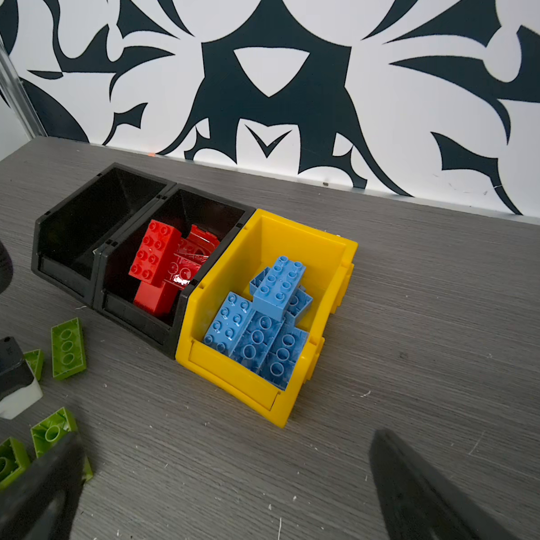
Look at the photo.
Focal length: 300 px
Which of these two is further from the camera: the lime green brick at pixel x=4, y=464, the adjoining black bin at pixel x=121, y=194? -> adjoining black bin
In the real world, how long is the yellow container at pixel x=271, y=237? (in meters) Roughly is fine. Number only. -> 0.18
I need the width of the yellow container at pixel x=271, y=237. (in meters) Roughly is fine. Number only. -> 0.12
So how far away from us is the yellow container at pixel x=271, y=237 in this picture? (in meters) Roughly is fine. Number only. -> 0.37
